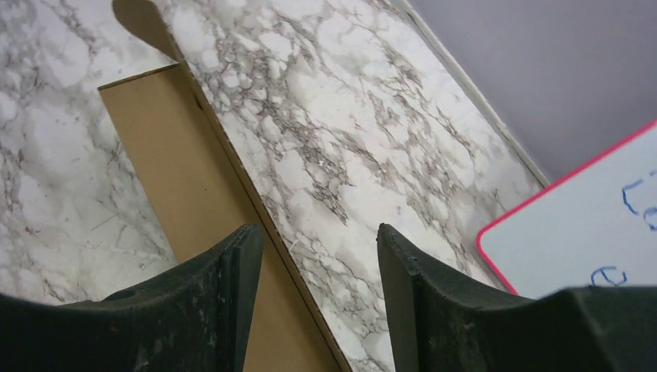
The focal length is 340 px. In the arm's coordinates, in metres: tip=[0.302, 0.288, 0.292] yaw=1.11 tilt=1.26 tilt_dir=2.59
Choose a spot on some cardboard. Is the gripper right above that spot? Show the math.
Cardboard: at (204, 203)
Spot straight below the gripper: (290, 261)
Offset right in the picture ≈ -0.060 m
Offset up in the picture ≈ 0.038 m
Picture right, in the arm's axes = (cos(yaw), sin(yaw)) = (cos(1.11), sin(1.11)) = (0.445, 0.896)
Picture up, in the arm's axes = (-sin(yaw), cos(yaw)) = (-0.896, 0.445)
Move = offset right * picture right + offset up * picture up = -0.060 * (0.445, 0.896) + 0.038 * (-0.896, 0.445) = (-0.061, -0.037) m
New position = tip + move = (0.302, 0.288) + (-0.061, -0.037) = (0.241, 0.251) m
Distance to move = sqrt((-0.061)^2 + (-0.037)^2) = 0.071 m
Lined up (within 0.02 m)? 0.071 >= 0.02, so no
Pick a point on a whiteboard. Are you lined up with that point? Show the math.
Whiteboard: at (576, 238)
Spot straight below the gripper: (290, 261)
Offset right in the picture ≈ 0.370 m
Offset up in the picture ≈ 0.055 m
Picture right, in the arm's axes = (cos(yaw), sin(yaw)) = (cos(1.11), sin(1.11)) = (0.445, 0.896)
Picture up, in the arm's axes = (-sin(yaw), cos(yaw)) = (-0.896, 0.445)
Move = offset right * picture right + offset up * picture up = 0.370 * (0.445, 0.896) + 0.055 * (-0.896, 0.445) = (0.115, 0.356) m
New position = tip + move = (0.302, 0.288) + (0.115, 0.356) = (0.417, 0.644) m
Distance to move = sqrt(0.115^2 + 0.356^2) = 0.374 m
Lined up (within 0.02 m)? 0.374 >= 0.02, so no
